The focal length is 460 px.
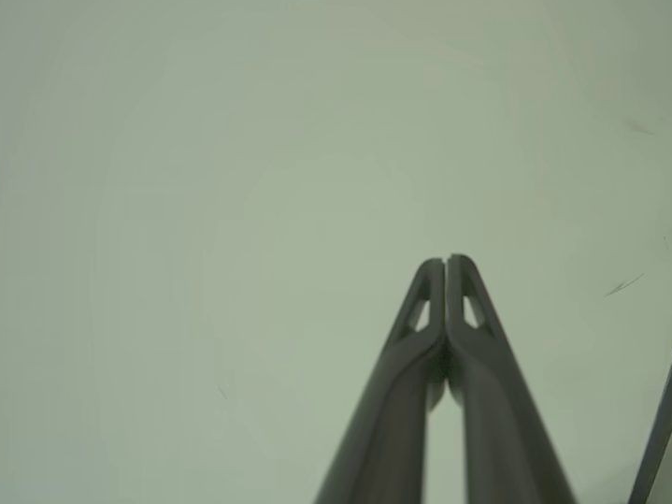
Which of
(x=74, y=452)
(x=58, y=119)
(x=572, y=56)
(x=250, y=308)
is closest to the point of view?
(x=572, y=56)

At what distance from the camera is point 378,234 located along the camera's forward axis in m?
0.597

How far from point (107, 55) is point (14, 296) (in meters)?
0.356

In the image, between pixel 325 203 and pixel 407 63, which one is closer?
pixel 407 63

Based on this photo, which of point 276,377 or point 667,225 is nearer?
point 667,225

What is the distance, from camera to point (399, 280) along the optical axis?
631mm

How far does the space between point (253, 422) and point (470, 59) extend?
660mm

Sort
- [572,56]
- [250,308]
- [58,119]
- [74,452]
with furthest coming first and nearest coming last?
1. [74,452]
2. [250,308]
3. [58,119]
4. [572,56]

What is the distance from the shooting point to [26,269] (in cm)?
64.0

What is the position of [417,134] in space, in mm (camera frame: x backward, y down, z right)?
(-516, -131, 91)

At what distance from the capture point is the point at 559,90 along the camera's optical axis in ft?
1.557

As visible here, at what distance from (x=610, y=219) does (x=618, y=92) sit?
170 millimetres

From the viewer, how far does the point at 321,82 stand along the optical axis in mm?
493

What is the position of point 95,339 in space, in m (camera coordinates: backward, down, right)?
(-0.708, 0.123, -0.327)

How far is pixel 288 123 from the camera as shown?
521mm

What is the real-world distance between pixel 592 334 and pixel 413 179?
1.313 feet

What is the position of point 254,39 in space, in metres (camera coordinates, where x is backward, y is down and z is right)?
(-0.474, -0.206, -0.077)

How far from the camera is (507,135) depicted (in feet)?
1.668

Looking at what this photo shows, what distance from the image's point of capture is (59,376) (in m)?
0.752

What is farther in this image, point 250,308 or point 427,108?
point 250,308

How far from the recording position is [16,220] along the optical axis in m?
0.599

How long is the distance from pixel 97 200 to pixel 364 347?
0.393m

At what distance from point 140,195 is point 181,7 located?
215mm
